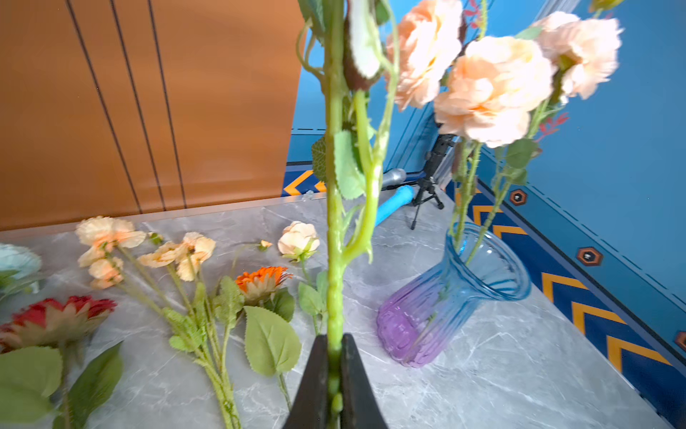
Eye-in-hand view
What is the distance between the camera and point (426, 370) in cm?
39.2
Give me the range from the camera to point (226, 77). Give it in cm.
36.7
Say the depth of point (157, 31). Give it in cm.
29.8
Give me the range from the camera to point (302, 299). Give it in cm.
39.0
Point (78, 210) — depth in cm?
40.1
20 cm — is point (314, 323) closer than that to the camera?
no
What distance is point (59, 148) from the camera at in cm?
33.2
